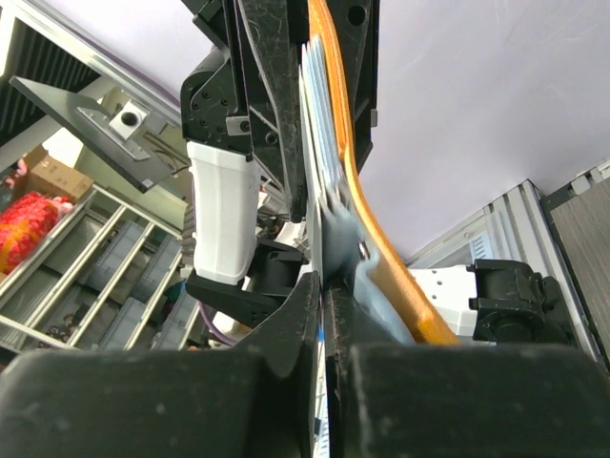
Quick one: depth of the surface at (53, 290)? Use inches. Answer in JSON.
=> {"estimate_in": 138.7}
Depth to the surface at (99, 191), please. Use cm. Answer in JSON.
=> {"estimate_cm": 406.4}
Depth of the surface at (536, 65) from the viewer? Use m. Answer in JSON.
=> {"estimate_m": 0.553}
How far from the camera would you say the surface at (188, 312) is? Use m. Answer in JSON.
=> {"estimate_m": 3.910}
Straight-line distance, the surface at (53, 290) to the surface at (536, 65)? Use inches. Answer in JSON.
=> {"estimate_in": 153.3}
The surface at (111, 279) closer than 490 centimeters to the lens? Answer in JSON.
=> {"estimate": true}
